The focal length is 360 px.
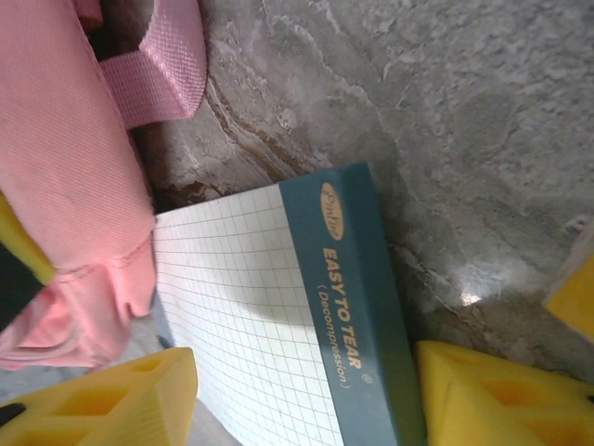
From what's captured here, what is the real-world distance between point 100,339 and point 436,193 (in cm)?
16.9

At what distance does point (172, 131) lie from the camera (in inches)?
5.55

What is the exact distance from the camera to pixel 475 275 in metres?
0.080

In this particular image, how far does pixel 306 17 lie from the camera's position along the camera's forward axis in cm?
8.6

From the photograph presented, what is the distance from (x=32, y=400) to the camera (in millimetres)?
66

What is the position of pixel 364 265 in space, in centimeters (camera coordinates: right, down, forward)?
(1.3, 0.8, 7.1)

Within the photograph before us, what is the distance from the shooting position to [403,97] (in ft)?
0.253

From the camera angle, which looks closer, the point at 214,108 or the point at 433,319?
the point at 433,319

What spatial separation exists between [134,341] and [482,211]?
26.8cm

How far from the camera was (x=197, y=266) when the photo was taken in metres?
0.131

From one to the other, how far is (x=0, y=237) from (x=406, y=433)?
13.2 centimetres

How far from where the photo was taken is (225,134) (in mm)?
120

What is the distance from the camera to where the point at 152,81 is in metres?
0.118

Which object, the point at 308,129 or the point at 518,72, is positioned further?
the point at 308,129

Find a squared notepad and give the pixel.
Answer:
(251, 288)

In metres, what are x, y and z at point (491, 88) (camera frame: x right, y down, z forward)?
(0.035, -0.025, 0.066)

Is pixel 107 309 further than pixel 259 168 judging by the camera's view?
Yes

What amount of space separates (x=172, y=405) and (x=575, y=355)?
0.276ft
